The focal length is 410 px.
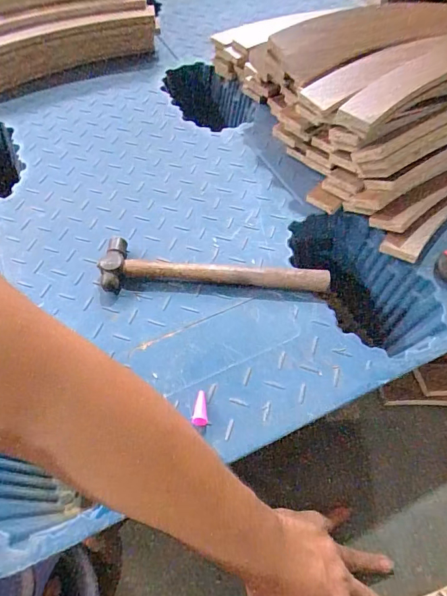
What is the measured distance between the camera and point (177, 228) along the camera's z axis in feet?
1.893

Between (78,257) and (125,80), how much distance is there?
1.483 feet

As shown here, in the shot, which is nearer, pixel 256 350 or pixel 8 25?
pixel 256 350

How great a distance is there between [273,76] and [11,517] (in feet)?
2.210

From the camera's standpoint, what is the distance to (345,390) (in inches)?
17.06

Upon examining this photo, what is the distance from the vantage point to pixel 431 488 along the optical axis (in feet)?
1.655

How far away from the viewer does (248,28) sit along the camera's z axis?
0.799 meters

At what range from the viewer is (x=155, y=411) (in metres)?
0.260

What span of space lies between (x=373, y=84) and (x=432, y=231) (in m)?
0.203

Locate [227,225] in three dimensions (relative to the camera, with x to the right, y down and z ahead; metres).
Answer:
(0.005, -0.101, 0.572)

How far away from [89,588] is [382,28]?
829mm

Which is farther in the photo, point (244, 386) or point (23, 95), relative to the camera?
point (23, 95)

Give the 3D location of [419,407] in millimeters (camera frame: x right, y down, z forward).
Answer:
(262, 147, 549)

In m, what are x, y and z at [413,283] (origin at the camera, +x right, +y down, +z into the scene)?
(0.244, -0.019, 0.528)

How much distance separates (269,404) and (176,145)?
46.5 cm

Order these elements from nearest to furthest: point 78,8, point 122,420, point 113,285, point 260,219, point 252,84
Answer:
point 122,420 → point 113,285 → point 260,219 → point 252,84 → point 78,8

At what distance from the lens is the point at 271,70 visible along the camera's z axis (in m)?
0.637

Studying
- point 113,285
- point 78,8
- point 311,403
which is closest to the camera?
point 311,403

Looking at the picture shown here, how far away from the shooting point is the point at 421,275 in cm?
51.7

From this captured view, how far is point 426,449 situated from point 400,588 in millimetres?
162

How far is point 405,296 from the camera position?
54.6 centimetres

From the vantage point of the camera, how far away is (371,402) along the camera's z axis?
0.556m

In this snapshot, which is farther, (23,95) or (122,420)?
(23,95)
